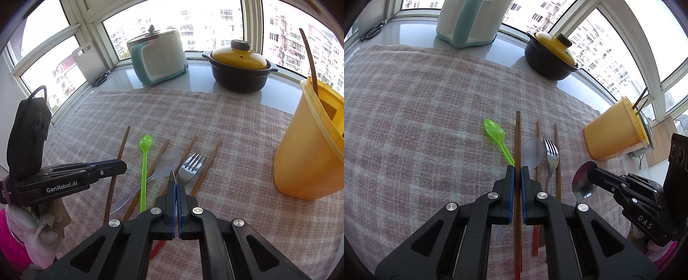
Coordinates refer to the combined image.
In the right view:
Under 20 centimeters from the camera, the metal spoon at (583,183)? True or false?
True
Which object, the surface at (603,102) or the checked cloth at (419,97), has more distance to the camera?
The surface at (603,102) sits farther back.
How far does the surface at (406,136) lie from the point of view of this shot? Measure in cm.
12.1 centimeters from the camera.
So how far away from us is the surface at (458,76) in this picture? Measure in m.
About 0.198 meters.
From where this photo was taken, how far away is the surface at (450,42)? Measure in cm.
The depth is 21.8 centimeters.
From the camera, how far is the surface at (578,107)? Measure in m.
Around 0.351 meters.
